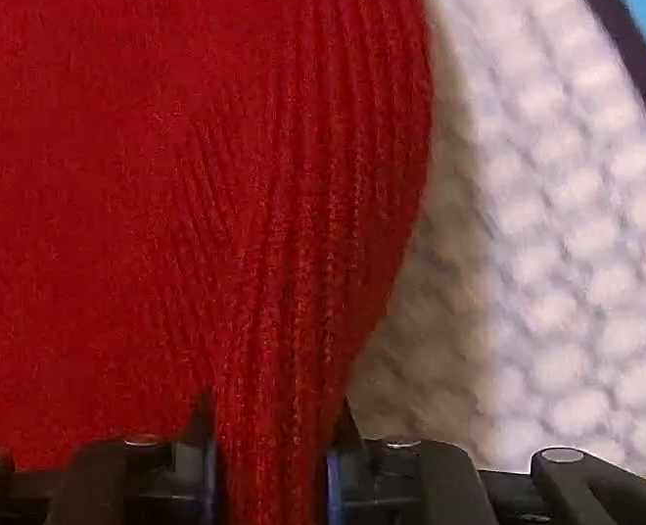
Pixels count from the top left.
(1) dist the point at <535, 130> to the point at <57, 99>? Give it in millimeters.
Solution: 176 millimeters
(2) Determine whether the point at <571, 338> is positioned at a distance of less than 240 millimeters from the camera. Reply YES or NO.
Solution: YES
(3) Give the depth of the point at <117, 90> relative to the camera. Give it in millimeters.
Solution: 243 millimeters
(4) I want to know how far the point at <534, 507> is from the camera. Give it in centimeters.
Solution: 8.8 centimeters
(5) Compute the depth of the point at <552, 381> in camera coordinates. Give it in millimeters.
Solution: 181 millimeters
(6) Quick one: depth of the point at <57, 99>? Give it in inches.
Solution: 10.4 inches
